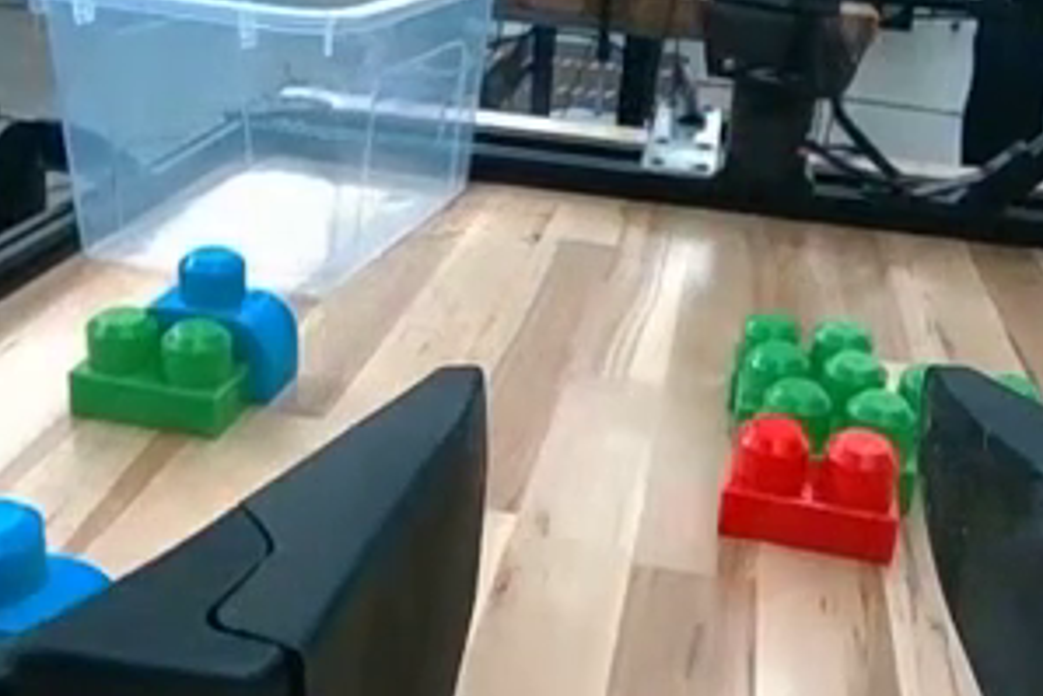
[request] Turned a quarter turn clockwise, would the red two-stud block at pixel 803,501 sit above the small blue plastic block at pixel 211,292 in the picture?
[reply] No.
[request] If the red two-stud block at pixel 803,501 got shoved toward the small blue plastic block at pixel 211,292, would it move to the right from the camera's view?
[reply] No.
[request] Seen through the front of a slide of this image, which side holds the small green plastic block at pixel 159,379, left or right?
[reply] Left.
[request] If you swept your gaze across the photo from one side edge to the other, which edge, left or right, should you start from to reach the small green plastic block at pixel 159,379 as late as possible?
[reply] Right.
